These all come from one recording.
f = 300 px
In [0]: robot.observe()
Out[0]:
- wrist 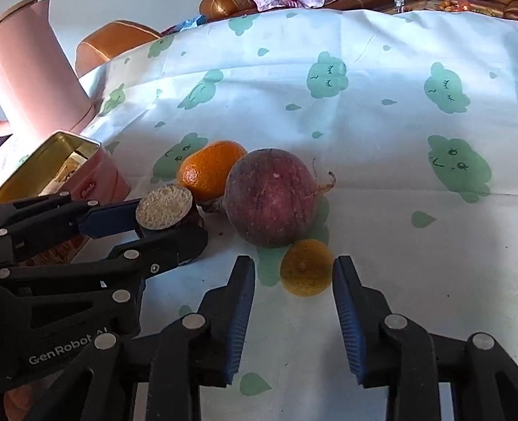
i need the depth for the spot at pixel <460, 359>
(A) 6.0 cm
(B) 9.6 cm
A
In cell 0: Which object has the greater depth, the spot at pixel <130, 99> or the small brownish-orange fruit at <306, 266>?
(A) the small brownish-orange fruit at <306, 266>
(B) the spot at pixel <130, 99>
B
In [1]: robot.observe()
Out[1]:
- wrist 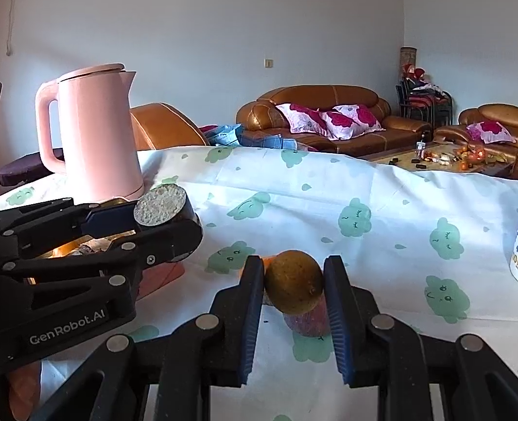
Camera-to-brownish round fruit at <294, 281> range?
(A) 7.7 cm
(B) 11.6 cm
B
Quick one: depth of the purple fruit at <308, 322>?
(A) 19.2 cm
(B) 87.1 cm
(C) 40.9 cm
A
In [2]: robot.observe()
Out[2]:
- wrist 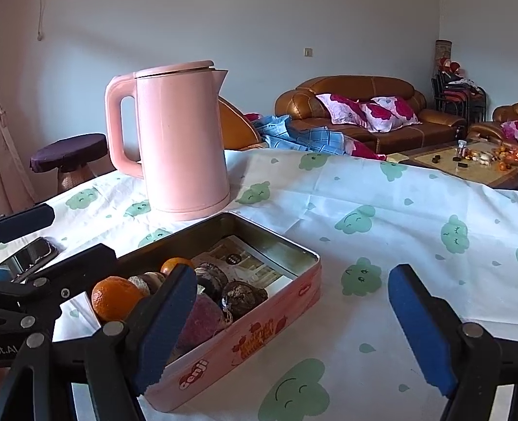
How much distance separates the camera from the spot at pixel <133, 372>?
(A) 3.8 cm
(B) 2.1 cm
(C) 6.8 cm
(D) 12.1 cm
C
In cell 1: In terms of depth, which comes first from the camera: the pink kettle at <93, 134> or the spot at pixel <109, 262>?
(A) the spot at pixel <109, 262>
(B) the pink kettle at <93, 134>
A
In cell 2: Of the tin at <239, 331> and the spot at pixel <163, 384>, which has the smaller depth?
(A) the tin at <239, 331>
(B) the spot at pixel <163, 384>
B
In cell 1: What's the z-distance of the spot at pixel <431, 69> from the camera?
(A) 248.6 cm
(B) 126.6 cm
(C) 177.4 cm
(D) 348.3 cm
D
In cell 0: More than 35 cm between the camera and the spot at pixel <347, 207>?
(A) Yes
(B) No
B
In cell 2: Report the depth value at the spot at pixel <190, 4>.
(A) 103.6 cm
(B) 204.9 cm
B
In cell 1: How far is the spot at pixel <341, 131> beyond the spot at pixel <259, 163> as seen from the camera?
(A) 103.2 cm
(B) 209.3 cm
B
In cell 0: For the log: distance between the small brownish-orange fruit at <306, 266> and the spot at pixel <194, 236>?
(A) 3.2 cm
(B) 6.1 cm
B
